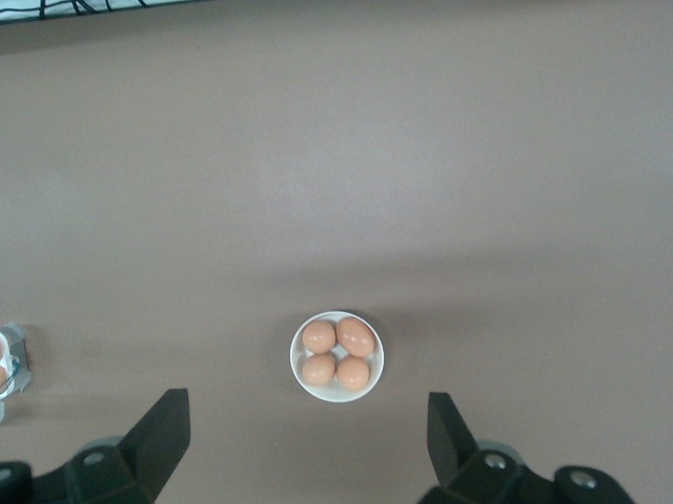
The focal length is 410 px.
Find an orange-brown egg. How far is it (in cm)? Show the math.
Location: (353, 370)
Edge pixels: (349, 389), (357, 357)
Size in pixels = √((357 - 349)² + (389 - 357)²) = 33 px
Actual size ≈ 4.1 cm
Depth = focal length · actual size / size in pixels = 410 · 4.1 / 33 = 50.9 cm
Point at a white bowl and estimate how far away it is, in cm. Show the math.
Location: (332, 393)
Edge pixels: (290, 357), (383, 357)
Size in pixels = 383 - 290 = 93 px
Actual size ≈ 12.0 cm
Depth = focal length · actual size / size in pixels = 410 · 12.0 / 93 = 52.9 cm
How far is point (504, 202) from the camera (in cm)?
52.7
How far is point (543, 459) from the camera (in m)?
0.557
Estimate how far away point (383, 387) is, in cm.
56.4
